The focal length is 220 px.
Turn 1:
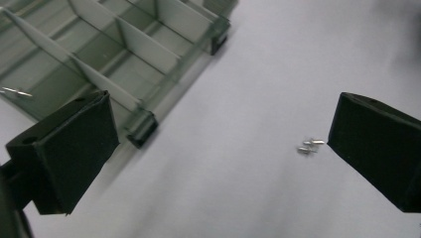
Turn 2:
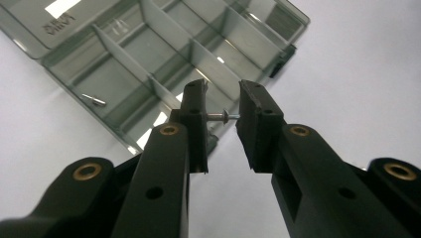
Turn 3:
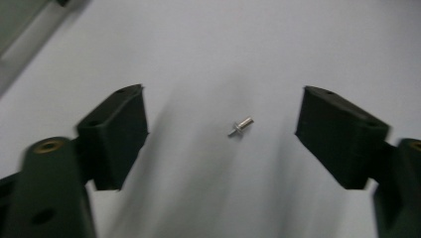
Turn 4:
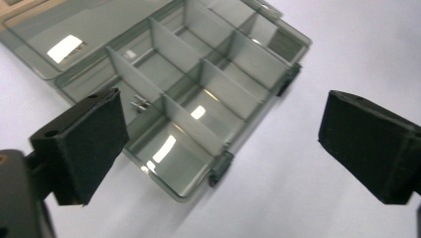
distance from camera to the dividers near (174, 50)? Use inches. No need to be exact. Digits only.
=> 8
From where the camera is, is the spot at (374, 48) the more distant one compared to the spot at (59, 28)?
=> Yes
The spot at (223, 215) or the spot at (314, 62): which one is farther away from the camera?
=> spot at (314, 62)
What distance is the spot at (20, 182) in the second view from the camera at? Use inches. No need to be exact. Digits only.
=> 7
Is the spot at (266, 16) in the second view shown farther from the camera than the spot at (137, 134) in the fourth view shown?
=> Yes
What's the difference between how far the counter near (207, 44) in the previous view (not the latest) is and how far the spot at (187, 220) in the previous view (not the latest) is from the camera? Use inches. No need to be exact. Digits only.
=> 1
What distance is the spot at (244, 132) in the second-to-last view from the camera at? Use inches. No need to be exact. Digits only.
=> 5
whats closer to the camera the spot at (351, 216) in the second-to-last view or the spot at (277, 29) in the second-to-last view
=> spot at (351, 216) in the second-to-last view
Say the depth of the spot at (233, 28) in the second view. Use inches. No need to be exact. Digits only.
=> 8
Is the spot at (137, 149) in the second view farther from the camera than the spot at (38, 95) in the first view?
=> Yes
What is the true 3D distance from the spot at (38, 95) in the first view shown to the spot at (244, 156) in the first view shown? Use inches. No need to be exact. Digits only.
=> 7
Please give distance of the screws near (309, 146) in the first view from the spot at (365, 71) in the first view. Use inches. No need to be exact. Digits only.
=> 5
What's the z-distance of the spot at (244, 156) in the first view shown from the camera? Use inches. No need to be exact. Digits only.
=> 8
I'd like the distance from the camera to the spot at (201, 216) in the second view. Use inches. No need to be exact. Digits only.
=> 7
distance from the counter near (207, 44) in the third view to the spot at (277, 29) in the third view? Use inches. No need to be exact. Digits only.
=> 2
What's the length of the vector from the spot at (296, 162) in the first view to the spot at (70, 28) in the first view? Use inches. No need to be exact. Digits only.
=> 10
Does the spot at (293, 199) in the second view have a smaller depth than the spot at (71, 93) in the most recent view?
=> Yes
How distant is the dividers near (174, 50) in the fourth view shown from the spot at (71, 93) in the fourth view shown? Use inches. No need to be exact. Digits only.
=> 4
